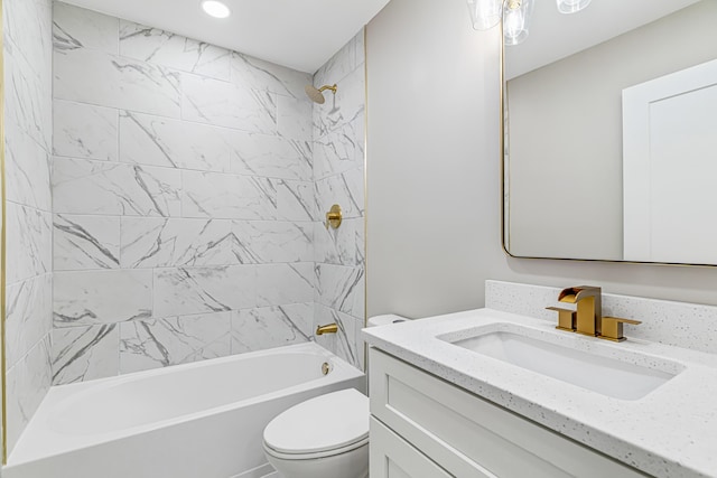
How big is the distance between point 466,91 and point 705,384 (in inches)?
46.5

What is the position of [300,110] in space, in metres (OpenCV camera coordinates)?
(-0.44, -0.99, 2.59)

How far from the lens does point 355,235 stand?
214 cm

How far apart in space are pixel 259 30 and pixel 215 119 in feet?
2.02

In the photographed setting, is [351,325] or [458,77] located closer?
[458,77]

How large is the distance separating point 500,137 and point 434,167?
0.35 metres

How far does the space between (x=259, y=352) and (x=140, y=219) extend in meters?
1.15

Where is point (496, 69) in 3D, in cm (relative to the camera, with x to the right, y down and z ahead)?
(52, -63, 126)

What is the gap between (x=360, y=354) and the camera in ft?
6.81

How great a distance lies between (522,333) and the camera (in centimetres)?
101

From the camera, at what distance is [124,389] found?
6.21ft

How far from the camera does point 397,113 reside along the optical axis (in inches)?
70.5

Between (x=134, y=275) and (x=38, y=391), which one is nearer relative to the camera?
(x=38, y=391)

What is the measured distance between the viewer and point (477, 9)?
124cm

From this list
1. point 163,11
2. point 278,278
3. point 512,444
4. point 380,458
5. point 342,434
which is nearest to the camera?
point 512,444

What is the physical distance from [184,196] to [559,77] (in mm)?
2069

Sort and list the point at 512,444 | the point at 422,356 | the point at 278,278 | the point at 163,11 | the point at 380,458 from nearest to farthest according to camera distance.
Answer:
the point at 512,444 → the point at 422,356 → the point at 380,458 → the point at 163,11 → the point at 278,278

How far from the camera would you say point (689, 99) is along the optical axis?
82 centimetres

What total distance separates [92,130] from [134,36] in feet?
2.05

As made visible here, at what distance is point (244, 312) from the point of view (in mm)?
2342

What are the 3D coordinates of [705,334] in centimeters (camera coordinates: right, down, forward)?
(81, 22, 79)

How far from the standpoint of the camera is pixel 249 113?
2363 mm

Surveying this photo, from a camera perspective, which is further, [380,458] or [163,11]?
[163,11]
